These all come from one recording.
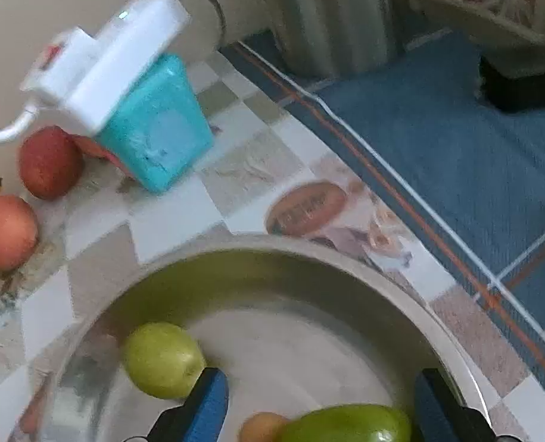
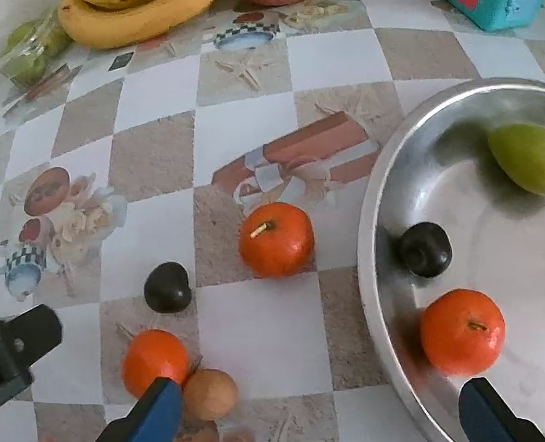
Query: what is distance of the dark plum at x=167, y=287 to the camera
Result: 17.8 centimetres
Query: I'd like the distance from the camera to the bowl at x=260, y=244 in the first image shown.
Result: 18.0 centimetres
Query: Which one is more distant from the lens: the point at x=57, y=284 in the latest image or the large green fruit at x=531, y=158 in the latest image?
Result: the point at x=57, y=284 in the latest image
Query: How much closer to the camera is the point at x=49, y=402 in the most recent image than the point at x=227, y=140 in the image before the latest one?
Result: 11.0 centimetres
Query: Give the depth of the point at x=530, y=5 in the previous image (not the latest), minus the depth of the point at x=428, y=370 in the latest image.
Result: 13.4 centimetres
